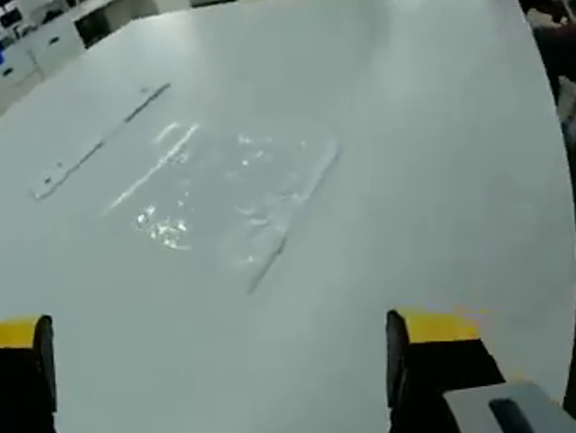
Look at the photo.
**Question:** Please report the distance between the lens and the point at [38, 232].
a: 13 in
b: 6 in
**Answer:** a

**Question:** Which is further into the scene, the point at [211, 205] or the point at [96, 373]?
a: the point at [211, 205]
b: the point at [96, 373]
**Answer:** a

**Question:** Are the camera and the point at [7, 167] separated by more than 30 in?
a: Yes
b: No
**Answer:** b

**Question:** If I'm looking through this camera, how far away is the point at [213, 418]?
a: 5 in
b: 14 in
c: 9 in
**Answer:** c

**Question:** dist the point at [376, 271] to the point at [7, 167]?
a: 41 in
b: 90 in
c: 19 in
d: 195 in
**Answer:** c

